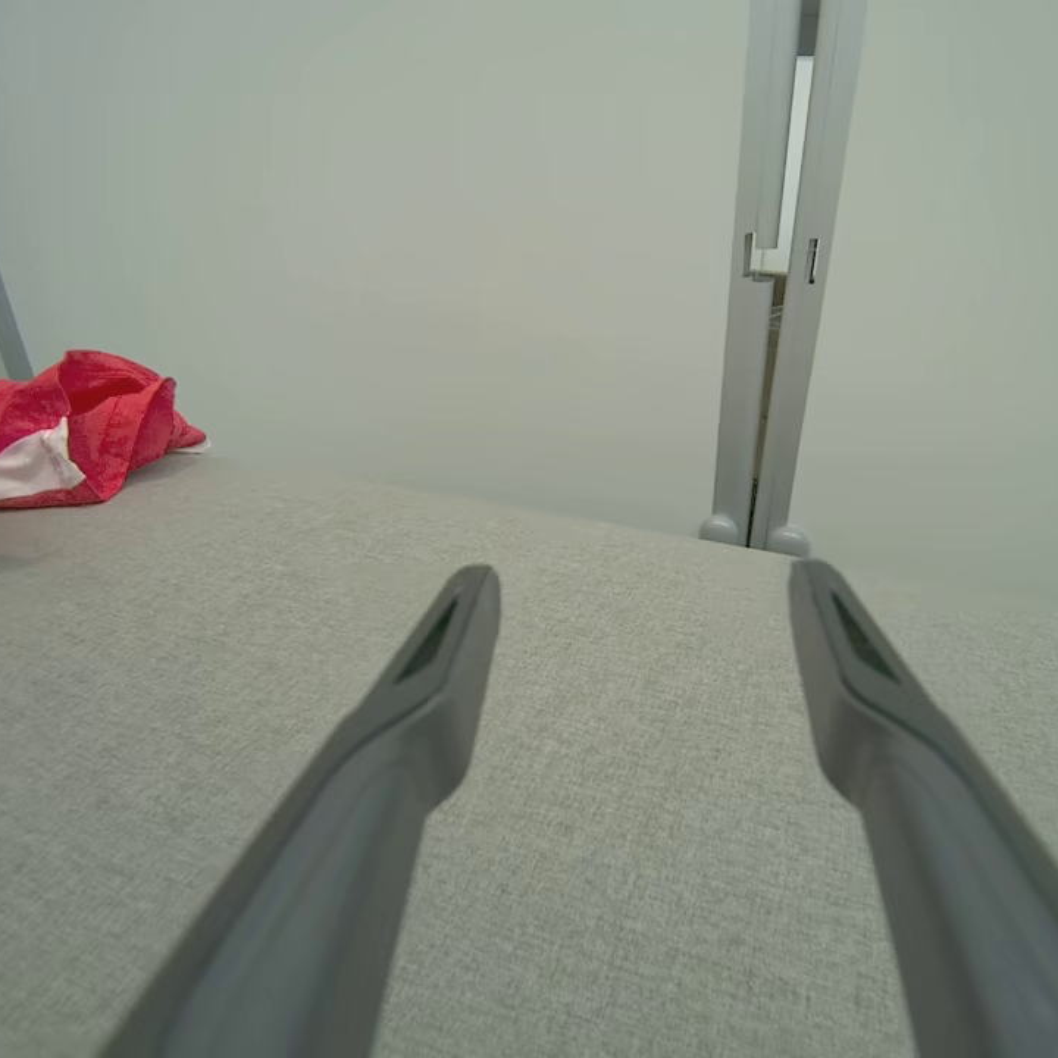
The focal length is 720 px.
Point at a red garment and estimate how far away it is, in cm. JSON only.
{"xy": [50, 438], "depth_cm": 41.5}
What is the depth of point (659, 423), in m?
0.698
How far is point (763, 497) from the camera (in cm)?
70.1
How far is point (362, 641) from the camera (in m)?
0.309
